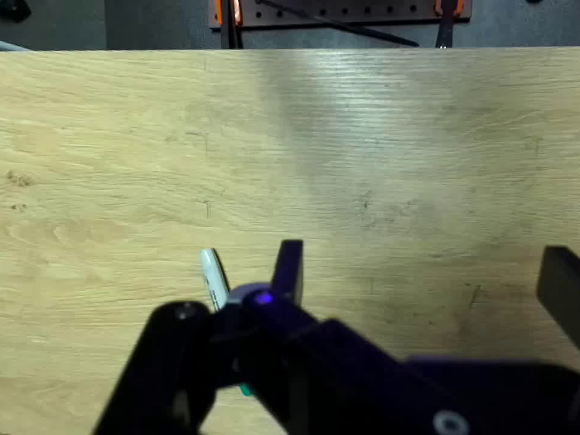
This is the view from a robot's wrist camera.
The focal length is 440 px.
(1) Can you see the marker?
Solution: Yes.
